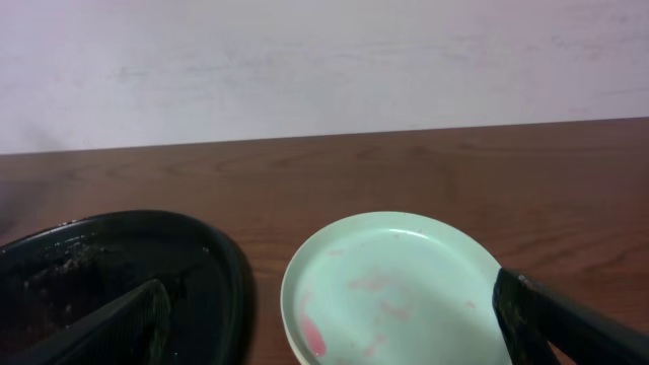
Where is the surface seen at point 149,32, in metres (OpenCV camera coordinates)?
(-0.282, -0.244, 0.536)

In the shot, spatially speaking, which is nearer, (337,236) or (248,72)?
(337,236)

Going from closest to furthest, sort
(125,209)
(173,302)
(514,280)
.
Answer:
1. (514,280)
2. (173,302)
3. (125,209)

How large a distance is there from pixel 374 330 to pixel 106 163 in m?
0.565

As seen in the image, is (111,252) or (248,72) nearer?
(111,252)

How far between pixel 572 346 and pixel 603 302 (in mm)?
281

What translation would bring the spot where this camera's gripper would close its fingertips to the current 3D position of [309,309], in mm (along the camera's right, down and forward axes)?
(-10, 74, 182)

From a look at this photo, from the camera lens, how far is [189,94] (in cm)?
58.7

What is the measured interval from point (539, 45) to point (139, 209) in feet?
2.120

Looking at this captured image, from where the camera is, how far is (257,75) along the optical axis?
561mm

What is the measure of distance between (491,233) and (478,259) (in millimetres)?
80

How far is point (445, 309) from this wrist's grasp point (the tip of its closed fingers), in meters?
0.211

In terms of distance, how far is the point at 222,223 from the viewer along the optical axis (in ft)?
1.338

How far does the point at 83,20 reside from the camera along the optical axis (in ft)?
1.753

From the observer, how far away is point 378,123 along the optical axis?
0.592 m

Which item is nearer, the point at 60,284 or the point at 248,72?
the point at 60,284

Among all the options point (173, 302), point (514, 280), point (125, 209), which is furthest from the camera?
point (125, 209)

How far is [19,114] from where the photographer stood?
0.633 meters

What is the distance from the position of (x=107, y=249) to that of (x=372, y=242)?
30.2cm

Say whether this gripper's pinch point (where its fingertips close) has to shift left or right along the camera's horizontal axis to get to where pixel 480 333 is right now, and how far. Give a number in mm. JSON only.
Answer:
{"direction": "right", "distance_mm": 119}

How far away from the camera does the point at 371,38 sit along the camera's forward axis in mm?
518

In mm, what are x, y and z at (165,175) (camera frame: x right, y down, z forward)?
(-253, -9, 532)

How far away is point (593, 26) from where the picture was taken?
0.491 metres

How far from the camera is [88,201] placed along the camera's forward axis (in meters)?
0.485

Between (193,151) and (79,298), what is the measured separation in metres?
0.335

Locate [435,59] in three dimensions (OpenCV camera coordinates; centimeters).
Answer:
(18.4, -19.7, 52.8)

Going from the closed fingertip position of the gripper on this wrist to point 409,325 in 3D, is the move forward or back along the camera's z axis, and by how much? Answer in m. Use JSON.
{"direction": "forward", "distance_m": 0.164}
